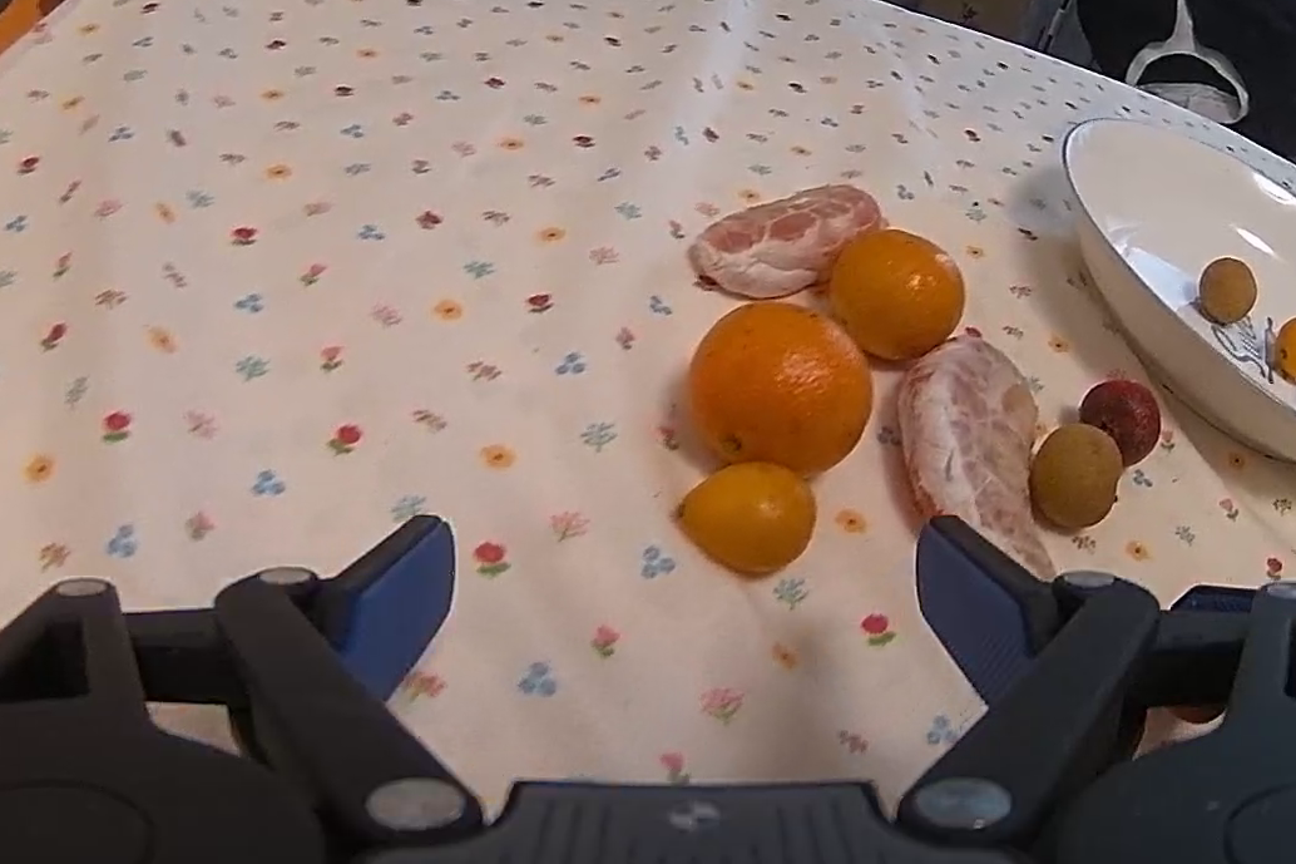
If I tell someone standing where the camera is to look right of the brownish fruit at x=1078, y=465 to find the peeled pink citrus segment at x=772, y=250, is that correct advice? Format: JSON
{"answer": "no"}
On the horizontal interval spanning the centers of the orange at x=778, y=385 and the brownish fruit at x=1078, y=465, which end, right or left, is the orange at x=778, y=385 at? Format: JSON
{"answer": "left"}
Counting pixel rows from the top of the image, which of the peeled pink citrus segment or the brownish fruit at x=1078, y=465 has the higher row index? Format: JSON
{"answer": "the brownish fruit"}
